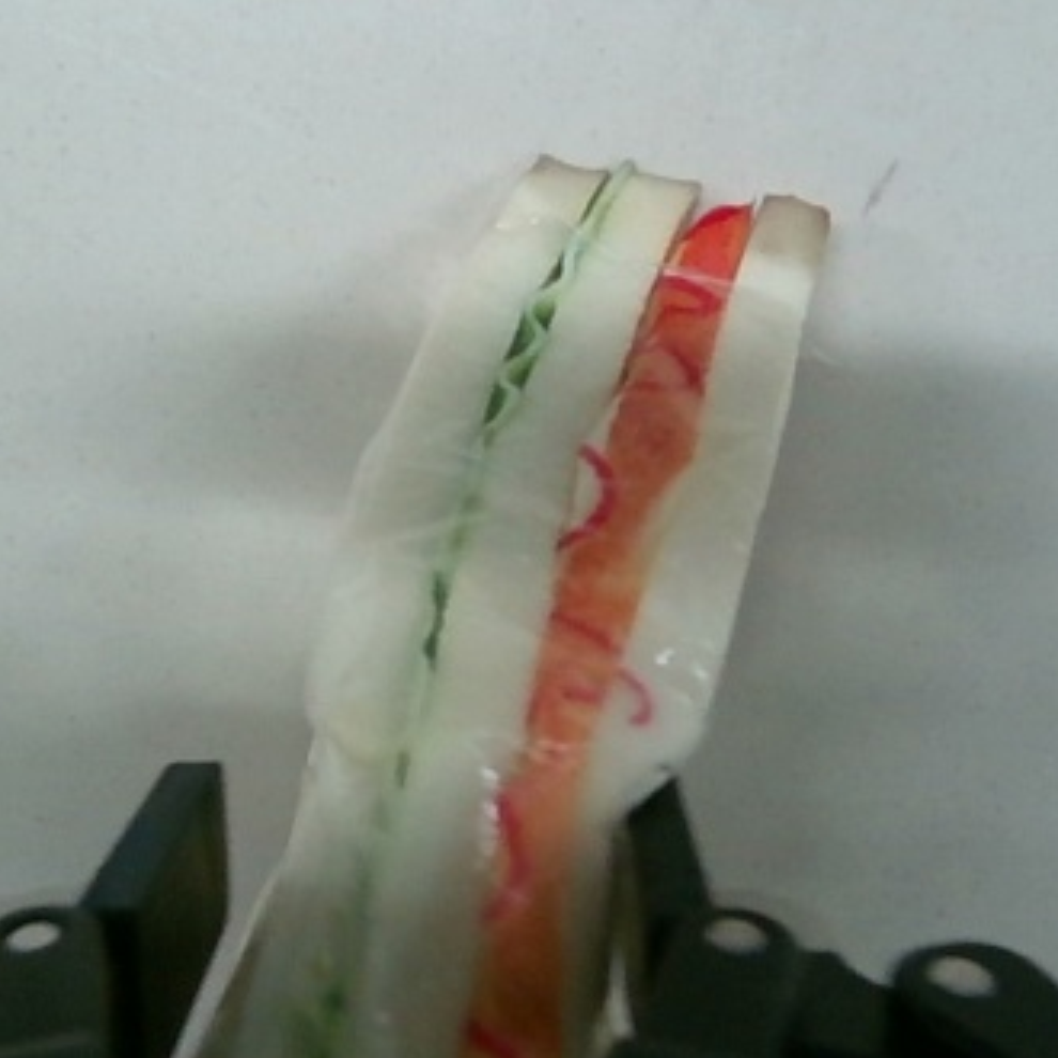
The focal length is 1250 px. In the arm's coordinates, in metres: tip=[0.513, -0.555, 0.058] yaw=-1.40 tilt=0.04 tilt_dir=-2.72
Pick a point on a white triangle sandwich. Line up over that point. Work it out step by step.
White triangle sandwich: pixel (524, 697)
Going straight down, the gripper lands at: (426, 822)
Gap right in the image ≈ 0.013 m
Gap up in the image ≈ 0.026 m
Image right, in the arm's axes = (cos(yaw), sin(yaw)) = (cos(-1.40), sin(-1.40)) = (0.170, -0.985)
Image up, in the arm's axes = (-sin(yaw), cos(yaw)) = (0.985, 0.170)
Move = gap right · image right + gap up · image up = 0.013 · (0.170, -0.985) + 0.026 · (0.985, 0.170) = (0.028, -0.008) m
Target = tip + move = (0.513, -0.555) + (0.028, -0.008) = (0.541, -0.563) m
Length of the move = √(0.028² + (-0.008)²) = 0.029 m
Lined up already (within 0.02 m)? 0.029 ≥ 0.02, so no
